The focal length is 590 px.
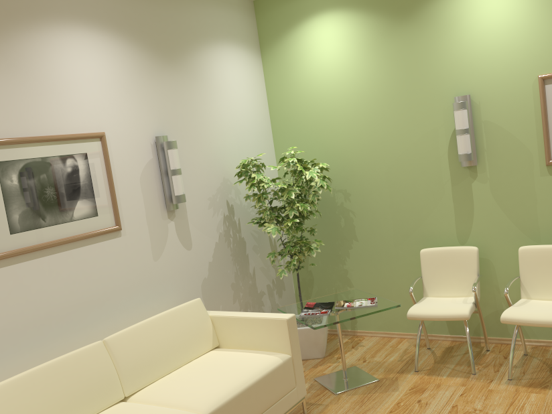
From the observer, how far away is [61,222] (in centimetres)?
388

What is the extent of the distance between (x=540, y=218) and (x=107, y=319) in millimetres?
3385

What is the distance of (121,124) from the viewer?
4.35 m

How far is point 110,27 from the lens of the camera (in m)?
4.33

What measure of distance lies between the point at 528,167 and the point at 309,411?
254 cm

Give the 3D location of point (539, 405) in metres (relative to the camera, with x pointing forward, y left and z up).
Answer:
(3.82, -1.73, -1.31)

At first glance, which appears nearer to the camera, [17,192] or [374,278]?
[17,192]

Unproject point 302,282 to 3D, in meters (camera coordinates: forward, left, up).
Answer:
(6.02, -0.27, -0.77)

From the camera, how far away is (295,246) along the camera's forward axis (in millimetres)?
5275

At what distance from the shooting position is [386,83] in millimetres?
5198

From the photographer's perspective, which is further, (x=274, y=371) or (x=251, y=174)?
(x=251, y=174)

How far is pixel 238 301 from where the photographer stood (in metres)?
5.32

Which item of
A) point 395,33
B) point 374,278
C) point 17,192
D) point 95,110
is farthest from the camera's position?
point 374,278

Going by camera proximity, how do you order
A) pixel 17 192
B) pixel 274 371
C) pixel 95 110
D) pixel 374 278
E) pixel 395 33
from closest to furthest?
pixel 17 192, pixel 274 371, pixel 95 110, pixel 395 33, pixel 374 278

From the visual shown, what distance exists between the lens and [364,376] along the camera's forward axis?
471 cm

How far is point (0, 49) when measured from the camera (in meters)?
3.62

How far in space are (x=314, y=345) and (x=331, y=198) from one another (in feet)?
4.57

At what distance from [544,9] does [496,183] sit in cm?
137

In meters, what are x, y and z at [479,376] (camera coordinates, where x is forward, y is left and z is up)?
(4.39, -1.54, -1.28)

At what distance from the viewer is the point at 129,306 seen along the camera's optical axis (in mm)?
4297

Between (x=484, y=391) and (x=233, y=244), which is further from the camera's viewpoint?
(x=233, y=244)

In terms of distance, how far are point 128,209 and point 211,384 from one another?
1441 mm

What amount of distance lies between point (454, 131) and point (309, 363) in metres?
2.36
